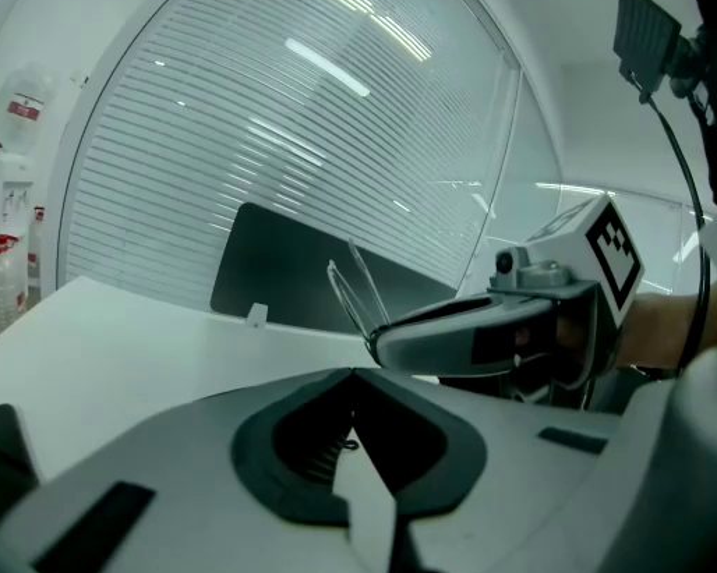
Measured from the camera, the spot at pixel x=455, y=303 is 16.0 cm away.
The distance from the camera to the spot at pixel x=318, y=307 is 49.2 cm.
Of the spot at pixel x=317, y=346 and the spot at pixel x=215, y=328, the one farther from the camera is the spot at pixel x=317, y=346.
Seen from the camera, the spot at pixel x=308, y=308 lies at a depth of 48.0 cm.
